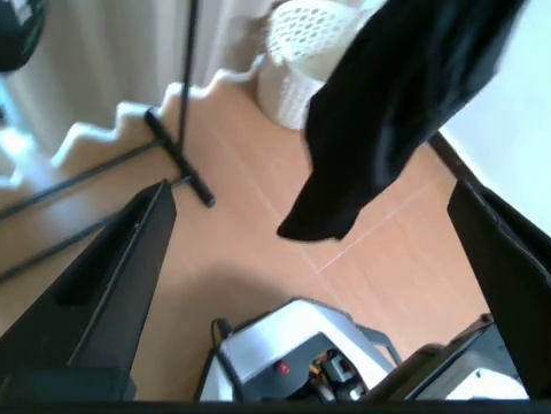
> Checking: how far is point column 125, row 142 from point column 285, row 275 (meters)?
0.70 m
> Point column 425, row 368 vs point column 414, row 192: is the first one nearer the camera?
Yes
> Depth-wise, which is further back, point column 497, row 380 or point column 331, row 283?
Point column 331, row 283
